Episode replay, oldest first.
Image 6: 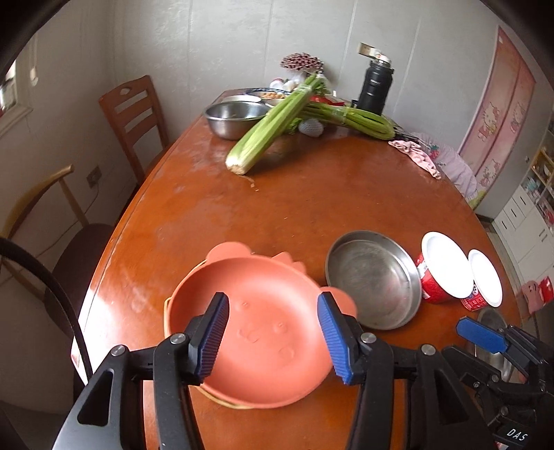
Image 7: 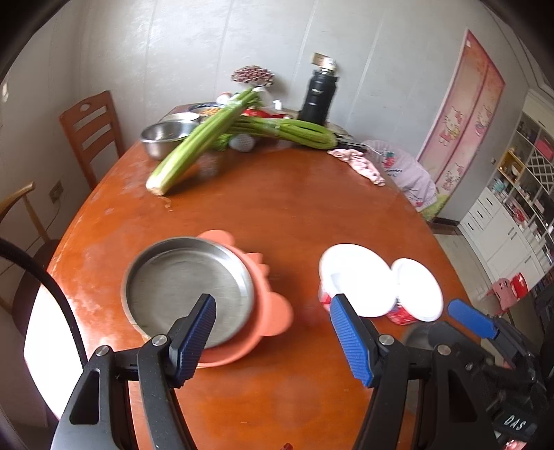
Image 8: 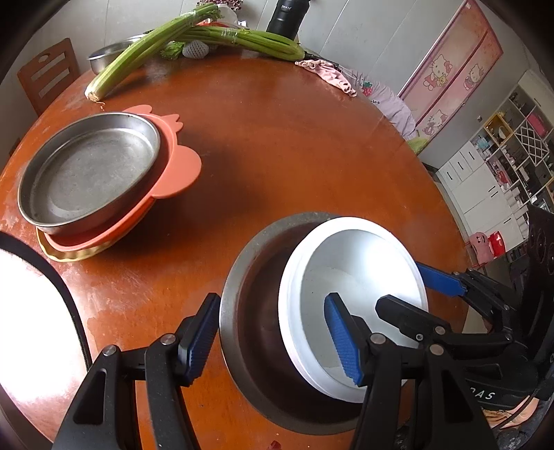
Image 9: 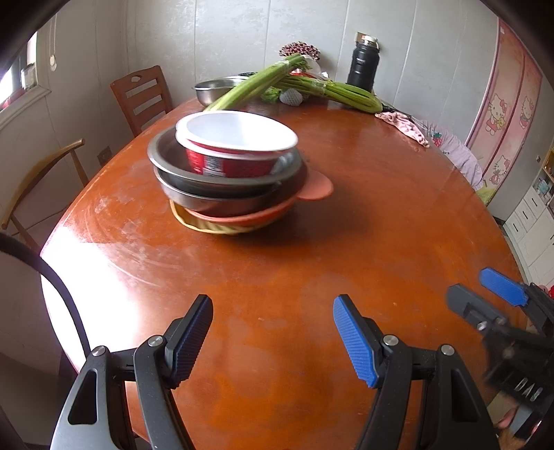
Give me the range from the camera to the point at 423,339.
14.6 centimetres

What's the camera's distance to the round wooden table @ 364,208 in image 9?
24.8 centimetres

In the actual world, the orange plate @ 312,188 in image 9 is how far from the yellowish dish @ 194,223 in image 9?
10.6 centimetres

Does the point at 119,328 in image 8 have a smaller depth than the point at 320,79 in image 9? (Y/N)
Y

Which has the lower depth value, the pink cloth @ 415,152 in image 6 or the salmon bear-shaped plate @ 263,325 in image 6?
the salmon bear-shaped plate

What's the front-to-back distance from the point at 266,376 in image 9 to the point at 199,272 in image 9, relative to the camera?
4.8 centimetres

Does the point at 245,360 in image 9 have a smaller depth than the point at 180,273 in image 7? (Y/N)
Y

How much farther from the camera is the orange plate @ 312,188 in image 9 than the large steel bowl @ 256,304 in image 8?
5.9 centimetres

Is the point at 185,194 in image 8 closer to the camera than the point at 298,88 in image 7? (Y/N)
Y

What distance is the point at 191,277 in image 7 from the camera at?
23.1 centimetres

